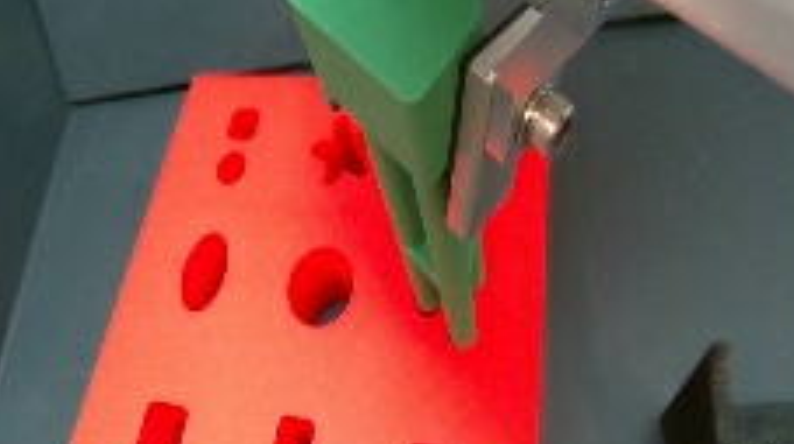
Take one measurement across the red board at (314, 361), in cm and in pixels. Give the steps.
Physical size ≈ 22.8 cm
Edges: (119, 301), (536, 431)
Size in pixels = sqrt((536 - 119)^2 + (431 - 301)^2) = 437 px
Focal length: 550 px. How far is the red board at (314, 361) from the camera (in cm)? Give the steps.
Distance = focal length * physical size / size in pixels = 550 * 22.8 / 437 = 28.7 cm
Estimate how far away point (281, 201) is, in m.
0.314
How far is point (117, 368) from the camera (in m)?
0.291
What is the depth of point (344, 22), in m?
0.117
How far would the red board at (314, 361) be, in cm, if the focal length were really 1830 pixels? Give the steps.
Distance = focal length * physical size / size in pixels = 1830 * 22.8 / 437 = 95.5 cm
